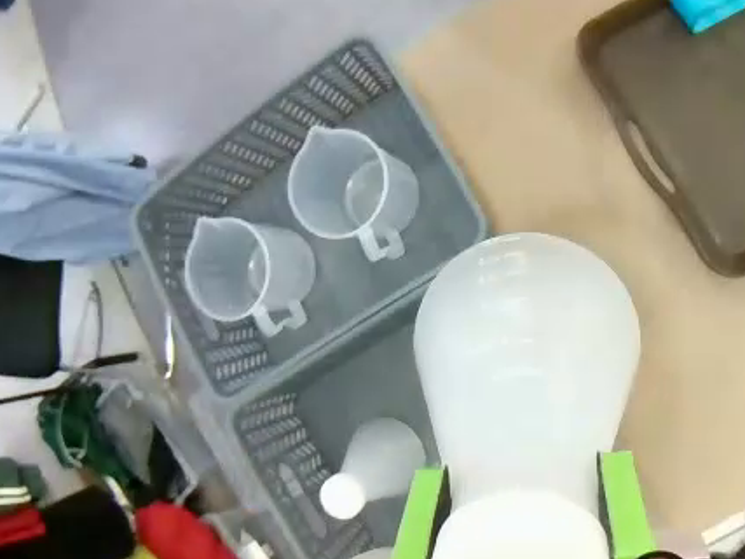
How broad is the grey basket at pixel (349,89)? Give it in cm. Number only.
31.9
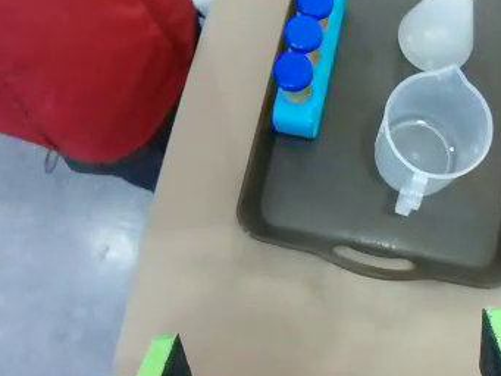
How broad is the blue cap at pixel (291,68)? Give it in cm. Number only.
3.4
